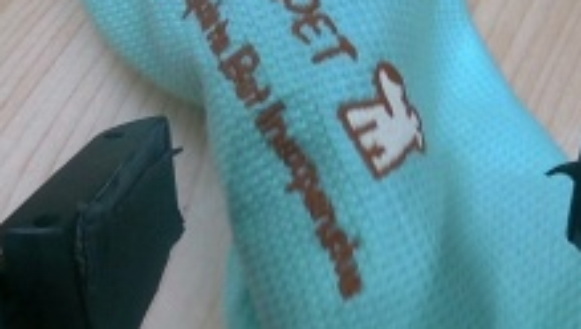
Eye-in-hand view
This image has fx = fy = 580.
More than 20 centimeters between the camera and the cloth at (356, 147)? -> No.
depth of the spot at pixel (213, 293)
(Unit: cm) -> Approx. 14.7 centimeters.
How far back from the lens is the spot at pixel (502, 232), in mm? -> Approx. 127 millimeters.
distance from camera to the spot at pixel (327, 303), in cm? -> Approx. 9.7 centimeters.
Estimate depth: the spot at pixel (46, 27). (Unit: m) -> Approx. 0.177 meters.
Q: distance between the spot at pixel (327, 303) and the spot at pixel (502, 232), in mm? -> Approx. 52 millimeters.
